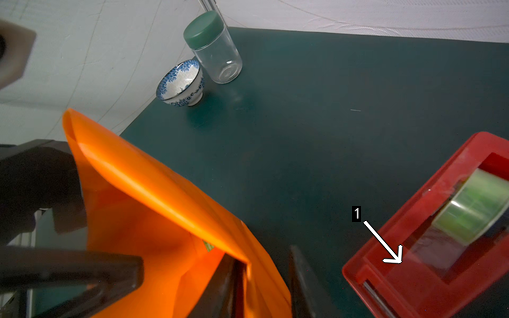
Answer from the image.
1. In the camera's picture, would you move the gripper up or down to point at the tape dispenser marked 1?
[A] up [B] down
[B]
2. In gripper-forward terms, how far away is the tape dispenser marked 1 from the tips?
1.6 cm
